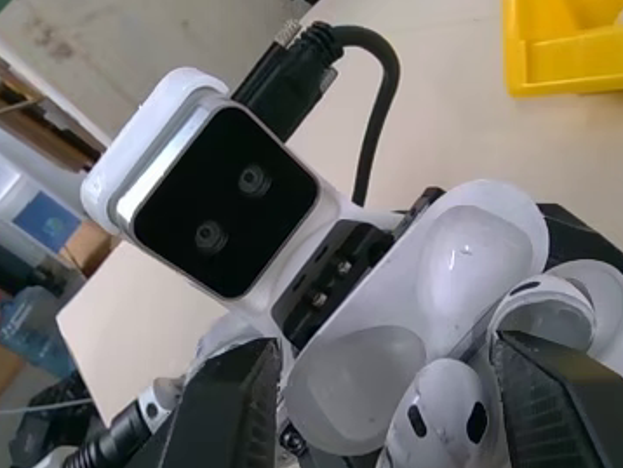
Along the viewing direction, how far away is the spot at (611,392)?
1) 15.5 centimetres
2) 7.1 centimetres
2) 7.1 centimetres
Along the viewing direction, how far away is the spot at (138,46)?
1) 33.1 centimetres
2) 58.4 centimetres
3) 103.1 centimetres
3) 103.1 centimetres
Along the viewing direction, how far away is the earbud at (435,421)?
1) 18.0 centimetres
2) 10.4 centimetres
2) 10.4 centimetres
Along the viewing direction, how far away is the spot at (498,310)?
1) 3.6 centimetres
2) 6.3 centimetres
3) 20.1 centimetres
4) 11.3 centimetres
4) 11.3 centimetres
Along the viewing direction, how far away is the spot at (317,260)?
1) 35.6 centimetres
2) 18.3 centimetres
2) 18.3 centimetres
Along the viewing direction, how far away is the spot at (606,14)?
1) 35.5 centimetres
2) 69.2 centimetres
1) 35.5 centimetres
